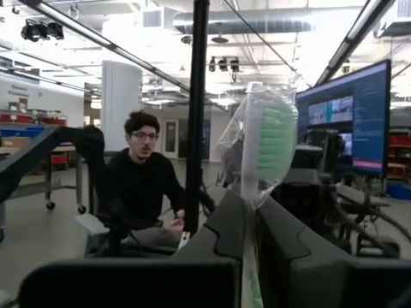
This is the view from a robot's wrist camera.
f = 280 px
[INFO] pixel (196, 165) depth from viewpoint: 80.1 centimeters
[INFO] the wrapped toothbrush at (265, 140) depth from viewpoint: 8.7 centimeters
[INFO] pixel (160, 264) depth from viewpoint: 3.5 centimeters
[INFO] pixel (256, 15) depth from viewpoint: 349.0 centimeters
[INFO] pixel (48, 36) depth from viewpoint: 481.0 centimeters
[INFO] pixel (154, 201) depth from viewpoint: 173.8 centimeters
